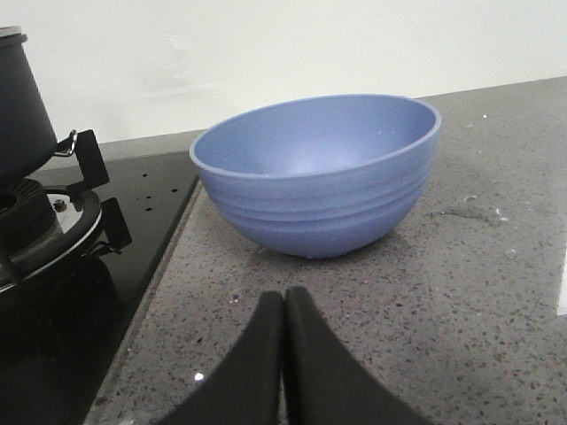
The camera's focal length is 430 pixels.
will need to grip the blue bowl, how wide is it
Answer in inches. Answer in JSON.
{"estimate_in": 4.8}

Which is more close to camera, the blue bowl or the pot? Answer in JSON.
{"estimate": "blue bowl"}

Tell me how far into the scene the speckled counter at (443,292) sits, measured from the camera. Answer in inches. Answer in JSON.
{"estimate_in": 8.9}

